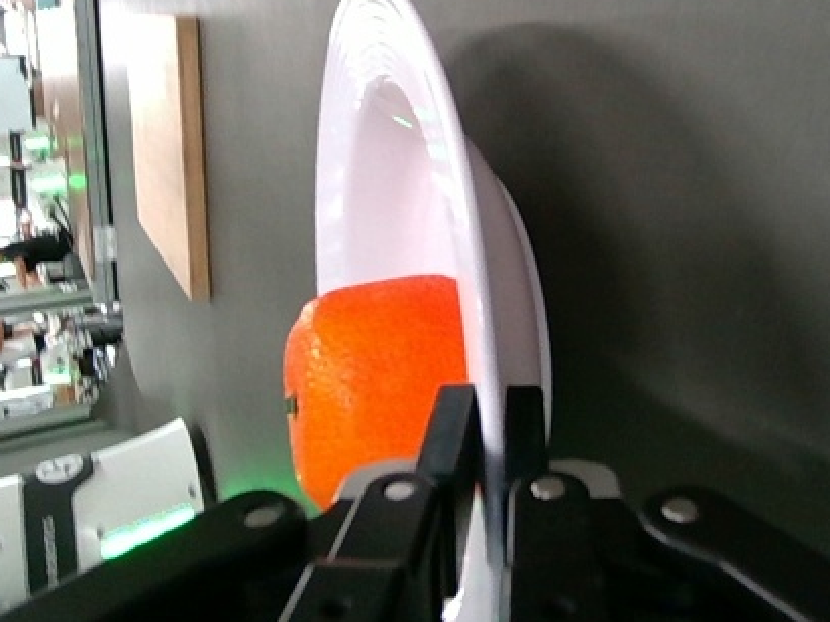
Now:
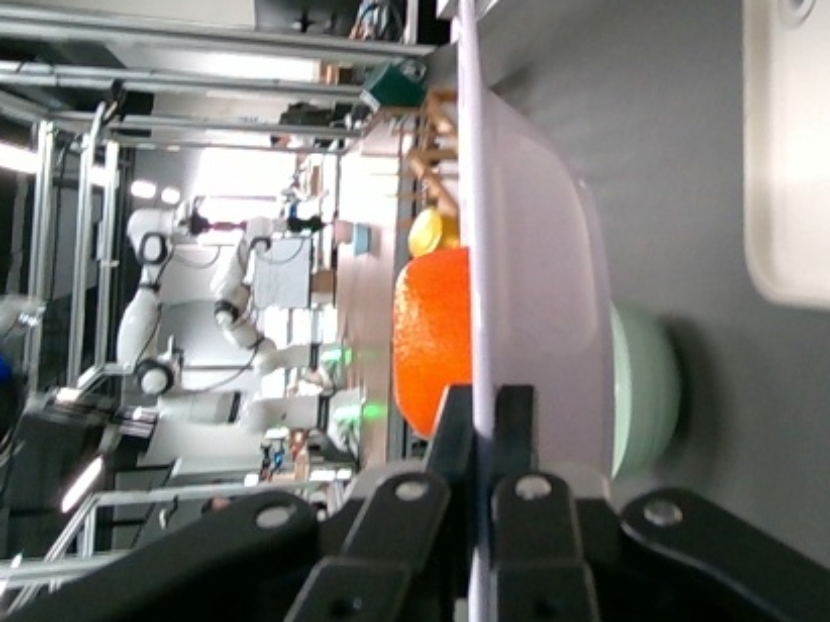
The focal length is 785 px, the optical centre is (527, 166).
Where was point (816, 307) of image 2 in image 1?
out of view
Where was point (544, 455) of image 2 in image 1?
moved
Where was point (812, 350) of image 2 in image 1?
out of view
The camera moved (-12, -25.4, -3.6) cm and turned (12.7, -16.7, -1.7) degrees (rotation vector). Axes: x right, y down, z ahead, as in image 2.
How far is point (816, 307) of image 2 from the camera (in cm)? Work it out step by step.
Match in image 1: out of view, so can't triangulate
Depth ≈ 41.4 cm
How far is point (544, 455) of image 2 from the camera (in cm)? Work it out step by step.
Match in image 1: it moved, so can't triangulate
Depth ≈ 15.0 cm
